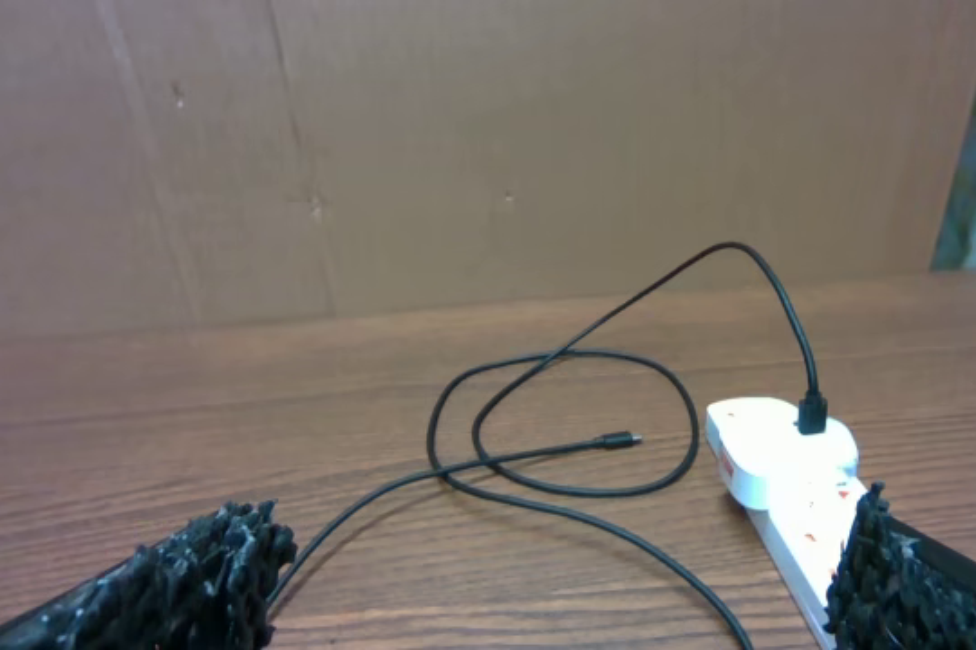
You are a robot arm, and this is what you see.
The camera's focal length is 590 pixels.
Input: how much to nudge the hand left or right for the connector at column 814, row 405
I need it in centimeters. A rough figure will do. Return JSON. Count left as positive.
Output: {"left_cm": -13}
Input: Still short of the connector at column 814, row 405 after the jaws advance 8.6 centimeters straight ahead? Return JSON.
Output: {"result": true}
